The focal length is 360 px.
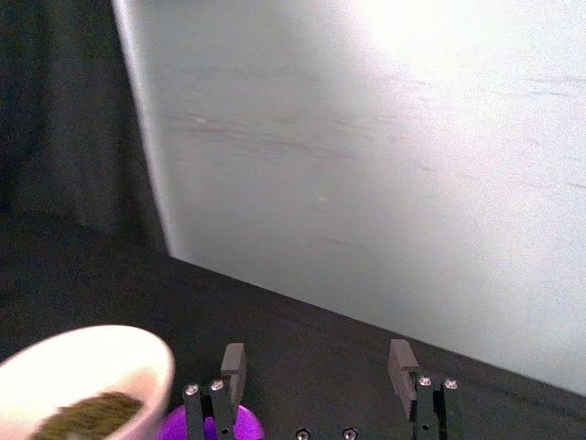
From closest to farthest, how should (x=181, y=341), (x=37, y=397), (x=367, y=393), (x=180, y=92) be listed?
(x=37, y=397) → (x=367, y=393) → (x=181, y=341) → (x=180, y=92)

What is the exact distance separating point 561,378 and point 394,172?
0.476 meters

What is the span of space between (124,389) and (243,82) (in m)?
0.624

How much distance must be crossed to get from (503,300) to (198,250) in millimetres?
738

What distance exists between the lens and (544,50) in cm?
50.3

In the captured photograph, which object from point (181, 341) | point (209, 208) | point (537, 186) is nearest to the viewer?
point (181, 341)

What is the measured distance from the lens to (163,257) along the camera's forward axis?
0.594 meters

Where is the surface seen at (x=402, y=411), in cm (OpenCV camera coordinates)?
(10.0, 17.4, 32.7)

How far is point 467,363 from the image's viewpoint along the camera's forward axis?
38.0cm

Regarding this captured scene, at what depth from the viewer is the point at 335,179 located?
72.6 cm

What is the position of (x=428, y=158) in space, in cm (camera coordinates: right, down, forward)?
(23.8, -10.9, 62.6)

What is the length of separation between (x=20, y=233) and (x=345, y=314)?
68.0cm

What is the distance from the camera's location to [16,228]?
699 millimetres

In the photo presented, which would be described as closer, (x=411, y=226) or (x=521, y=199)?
(x=521, y=199)

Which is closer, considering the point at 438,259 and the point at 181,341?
the point at 181,341

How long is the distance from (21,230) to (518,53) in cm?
90.7

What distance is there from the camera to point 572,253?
56.8 centimetres

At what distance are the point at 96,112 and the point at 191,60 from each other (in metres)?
0.256

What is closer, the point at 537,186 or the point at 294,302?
the point at 294,302

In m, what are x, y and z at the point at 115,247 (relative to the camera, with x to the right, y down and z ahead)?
(-0.308, 0.046, 0.626)

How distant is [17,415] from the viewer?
27.5 centimetres

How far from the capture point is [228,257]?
95.3cm

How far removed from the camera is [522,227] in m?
0.590
